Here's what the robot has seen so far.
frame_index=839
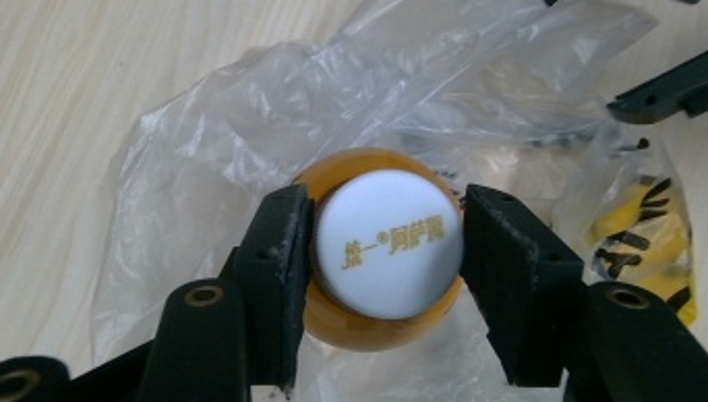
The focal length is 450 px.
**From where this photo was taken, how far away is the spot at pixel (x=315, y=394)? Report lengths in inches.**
About 7.6 inches

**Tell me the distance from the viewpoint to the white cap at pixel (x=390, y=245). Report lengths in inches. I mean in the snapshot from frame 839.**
About 3.5 inches

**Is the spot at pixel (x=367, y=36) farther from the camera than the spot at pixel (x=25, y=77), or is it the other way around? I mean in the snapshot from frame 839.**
The spot at pixel (x=25, y=77)

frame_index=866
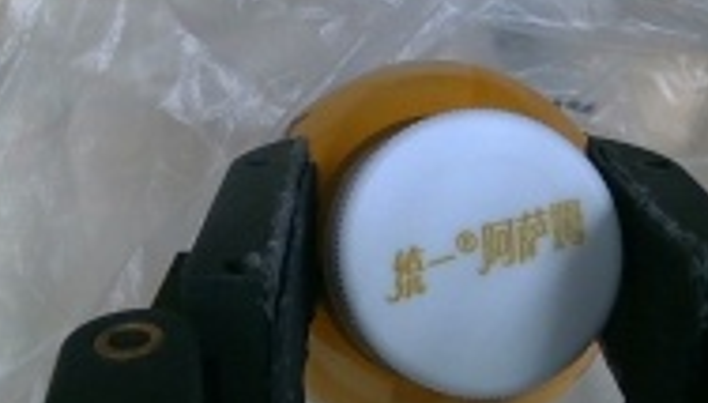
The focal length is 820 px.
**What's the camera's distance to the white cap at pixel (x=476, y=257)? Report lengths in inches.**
About 3.4 inches

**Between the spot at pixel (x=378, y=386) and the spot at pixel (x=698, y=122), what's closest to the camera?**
The spot at pixel (x=378, y=386)

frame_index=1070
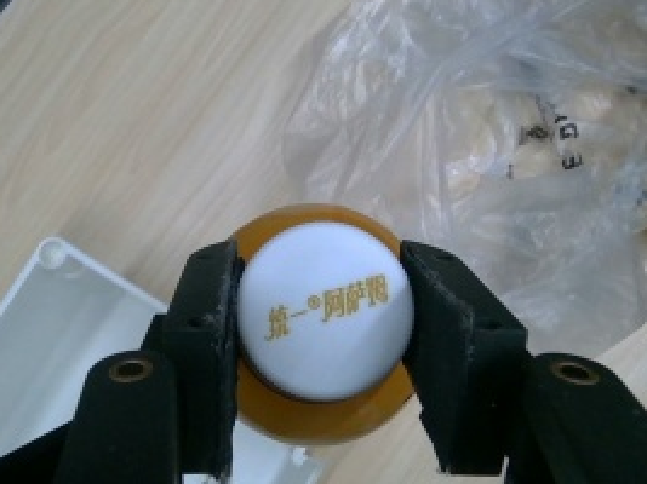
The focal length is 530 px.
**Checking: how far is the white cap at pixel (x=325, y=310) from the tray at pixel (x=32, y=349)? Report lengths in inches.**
About 12.5 inches

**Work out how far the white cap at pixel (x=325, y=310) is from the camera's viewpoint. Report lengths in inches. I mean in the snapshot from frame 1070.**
About 3.6 inches

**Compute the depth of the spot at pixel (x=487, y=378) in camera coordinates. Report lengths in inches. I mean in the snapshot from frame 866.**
About 3.4 inches

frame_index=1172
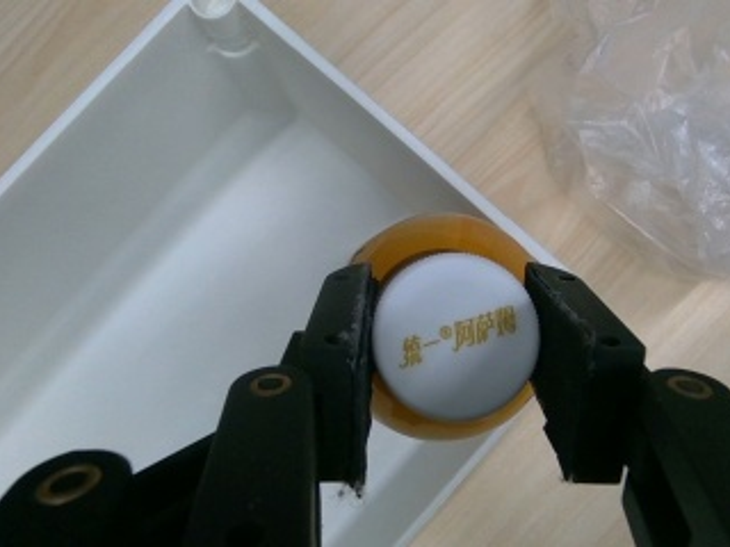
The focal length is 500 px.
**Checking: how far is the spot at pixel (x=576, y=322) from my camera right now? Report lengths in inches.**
About 3.0 inches

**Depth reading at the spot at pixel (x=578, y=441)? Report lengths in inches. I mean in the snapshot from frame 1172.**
About 2.9 inches

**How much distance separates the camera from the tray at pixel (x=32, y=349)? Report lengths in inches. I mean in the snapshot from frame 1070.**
About 13.2 inches

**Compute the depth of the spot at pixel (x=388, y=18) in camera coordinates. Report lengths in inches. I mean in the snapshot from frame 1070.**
About 14.1 inches

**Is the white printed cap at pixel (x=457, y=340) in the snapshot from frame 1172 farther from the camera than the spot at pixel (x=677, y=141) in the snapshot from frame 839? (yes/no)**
No

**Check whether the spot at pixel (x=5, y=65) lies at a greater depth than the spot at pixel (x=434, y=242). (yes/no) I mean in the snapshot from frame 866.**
Yes

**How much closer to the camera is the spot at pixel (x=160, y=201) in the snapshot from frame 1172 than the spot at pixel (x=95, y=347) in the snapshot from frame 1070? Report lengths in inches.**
3.9 inches

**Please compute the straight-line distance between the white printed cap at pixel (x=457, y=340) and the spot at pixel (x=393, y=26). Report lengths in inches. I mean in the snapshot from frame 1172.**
About 8.9 inches

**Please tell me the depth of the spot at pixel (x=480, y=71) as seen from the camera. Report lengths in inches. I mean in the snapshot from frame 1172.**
About 10.1 inches

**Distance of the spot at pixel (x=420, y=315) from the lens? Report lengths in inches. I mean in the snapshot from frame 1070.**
About 3.7 inches

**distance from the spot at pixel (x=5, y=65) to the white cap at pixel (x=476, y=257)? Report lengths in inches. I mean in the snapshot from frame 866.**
About 5.9 inches

